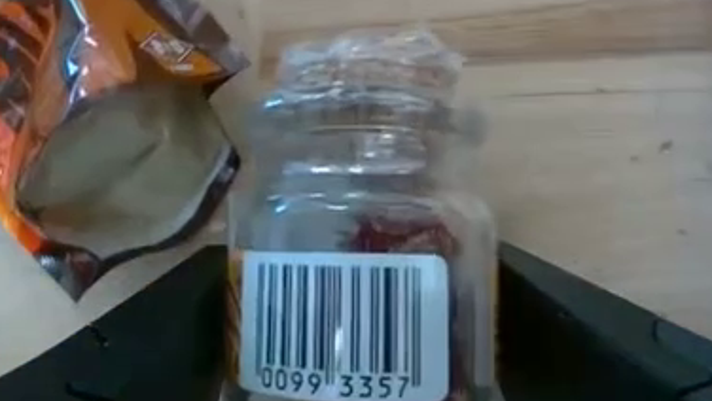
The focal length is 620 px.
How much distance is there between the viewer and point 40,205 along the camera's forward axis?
0.321 feet

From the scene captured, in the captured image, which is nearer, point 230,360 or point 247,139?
point 230,360

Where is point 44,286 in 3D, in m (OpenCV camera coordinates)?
(-0.065, 0.018, 0.124)

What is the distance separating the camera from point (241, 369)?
0.080 meters

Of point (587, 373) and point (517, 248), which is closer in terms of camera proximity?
point (587, 373)

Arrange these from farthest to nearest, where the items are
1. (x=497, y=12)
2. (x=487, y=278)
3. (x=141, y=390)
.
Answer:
(x=497, y=12)
(x=487, y=278)
(x=141, y=390)

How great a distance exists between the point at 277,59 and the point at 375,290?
58 mm

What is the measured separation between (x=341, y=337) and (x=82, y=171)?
0.179 feet

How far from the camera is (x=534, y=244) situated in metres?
0.102

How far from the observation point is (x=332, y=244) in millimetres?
77

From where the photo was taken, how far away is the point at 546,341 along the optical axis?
0.084 m

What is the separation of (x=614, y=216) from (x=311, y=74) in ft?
0.173

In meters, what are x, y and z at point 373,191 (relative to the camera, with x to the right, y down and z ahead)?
(0.002, -0.001, 0.080)

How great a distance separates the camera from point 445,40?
0.356ft

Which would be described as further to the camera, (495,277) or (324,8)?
(324,8)

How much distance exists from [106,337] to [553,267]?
0.064 m

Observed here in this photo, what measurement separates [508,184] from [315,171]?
38mm

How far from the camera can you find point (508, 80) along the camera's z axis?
4.15 inches

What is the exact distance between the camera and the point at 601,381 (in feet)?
0.239

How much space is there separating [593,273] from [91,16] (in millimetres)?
88

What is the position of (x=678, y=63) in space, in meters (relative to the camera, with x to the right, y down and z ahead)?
(0.050, -0.022, 0.099)

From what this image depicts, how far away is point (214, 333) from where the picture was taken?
0.294ft

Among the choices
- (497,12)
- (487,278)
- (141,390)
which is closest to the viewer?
(141,390)
